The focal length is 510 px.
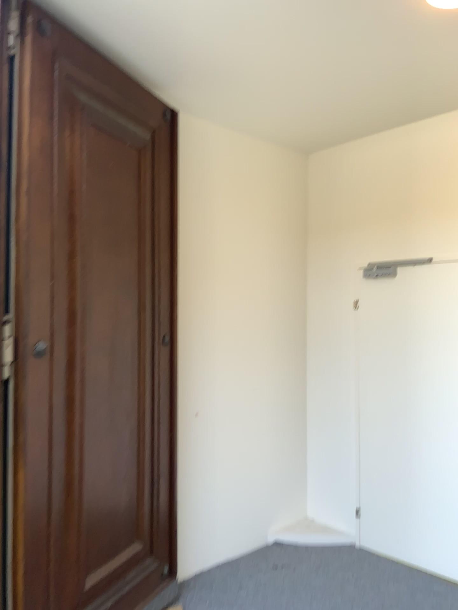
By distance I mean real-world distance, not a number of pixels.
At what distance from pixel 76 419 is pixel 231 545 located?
1.93m

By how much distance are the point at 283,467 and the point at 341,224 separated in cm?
190

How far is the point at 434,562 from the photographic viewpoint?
3.22 m

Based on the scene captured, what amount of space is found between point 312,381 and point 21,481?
2.58 m

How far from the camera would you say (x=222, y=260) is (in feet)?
11.4

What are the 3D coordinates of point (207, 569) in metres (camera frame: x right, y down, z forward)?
(-0.13, 1.74, 3.25)

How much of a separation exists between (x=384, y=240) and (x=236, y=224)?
1051mm

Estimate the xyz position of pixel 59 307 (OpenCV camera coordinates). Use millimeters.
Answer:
(-683, 37, 2061)

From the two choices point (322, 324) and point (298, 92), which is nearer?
point (298, 92)

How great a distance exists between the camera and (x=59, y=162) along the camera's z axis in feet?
6.77

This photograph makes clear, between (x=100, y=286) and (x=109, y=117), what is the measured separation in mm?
798

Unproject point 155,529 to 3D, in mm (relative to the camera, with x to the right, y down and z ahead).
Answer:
(-391, 1238, 2723)

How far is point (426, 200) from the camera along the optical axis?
3355mm

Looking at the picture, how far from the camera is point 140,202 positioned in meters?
2.64

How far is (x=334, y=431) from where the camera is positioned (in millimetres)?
3855

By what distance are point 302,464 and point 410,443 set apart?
970mm

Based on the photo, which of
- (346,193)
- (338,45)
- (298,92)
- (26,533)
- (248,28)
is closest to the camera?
(26,533)

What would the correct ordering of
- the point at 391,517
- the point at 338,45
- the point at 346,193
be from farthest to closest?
the point at 346,193
the point at 391,517
the point at 338,45

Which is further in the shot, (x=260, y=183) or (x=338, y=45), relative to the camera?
(x=260, y=183)

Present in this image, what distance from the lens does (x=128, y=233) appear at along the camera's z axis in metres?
2.54

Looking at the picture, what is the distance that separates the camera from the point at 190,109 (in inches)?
127

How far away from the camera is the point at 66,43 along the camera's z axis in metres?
2.13

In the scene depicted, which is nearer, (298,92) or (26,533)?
(26,533)
